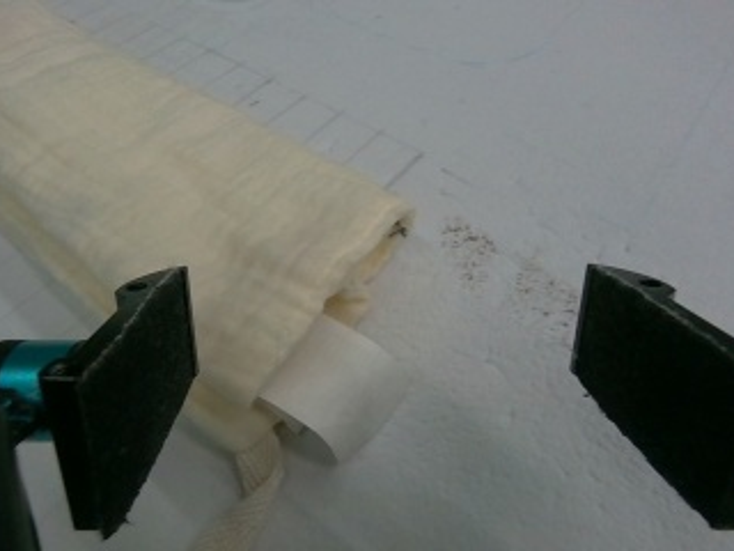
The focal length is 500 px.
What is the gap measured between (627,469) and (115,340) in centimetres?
12.0

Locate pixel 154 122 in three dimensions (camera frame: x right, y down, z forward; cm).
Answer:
(-6.9, -5.0, 15.7)

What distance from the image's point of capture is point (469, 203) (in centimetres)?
17.5

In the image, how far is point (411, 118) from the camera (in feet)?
0.661

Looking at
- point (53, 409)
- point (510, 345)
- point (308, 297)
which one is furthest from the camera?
point (510, 345)

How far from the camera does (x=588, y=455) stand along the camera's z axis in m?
0.127

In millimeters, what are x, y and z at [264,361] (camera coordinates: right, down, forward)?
(-22, 19, 108)

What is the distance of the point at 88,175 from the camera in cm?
14.2

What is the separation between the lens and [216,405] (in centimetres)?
11.9

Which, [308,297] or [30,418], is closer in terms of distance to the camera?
[30,418]

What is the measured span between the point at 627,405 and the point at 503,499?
0.150 ft

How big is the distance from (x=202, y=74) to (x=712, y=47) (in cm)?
23.1

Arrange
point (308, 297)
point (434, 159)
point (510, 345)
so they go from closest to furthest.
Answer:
point (308, 297) < point (510, 345) < point (434, 159)

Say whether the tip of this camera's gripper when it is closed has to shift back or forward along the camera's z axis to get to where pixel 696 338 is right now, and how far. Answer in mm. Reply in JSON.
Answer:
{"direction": "back", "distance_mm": 39}

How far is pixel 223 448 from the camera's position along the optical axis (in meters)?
0.122

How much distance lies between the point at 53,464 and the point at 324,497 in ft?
0.212

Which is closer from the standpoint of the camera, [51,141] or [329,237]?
[329,237]

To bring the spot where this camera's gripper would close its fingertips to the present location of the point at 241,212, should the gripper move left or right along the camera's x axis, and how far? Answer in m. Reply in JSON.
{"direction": "left", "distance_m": 0.035}

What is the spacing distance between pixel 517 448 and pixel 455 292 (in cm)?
4.8

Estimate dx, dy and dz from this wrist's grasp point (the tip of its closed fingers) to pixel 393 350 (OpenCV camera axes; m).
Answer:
(0.006, 0.015, 0.029)

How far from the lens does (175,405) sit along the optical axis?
0.274ft

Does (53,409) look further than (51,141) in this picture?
No

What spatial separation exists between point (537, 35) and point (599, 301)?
190 millimetres

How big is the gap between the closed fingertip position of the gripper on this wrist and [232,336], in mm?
32

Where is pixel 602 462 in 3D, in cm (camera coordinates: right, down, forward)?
(5.7, 4.6, 12.6)

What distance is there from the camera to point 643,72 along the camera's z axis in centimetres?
22.4

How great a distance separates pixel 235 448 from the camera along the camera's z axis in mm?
119
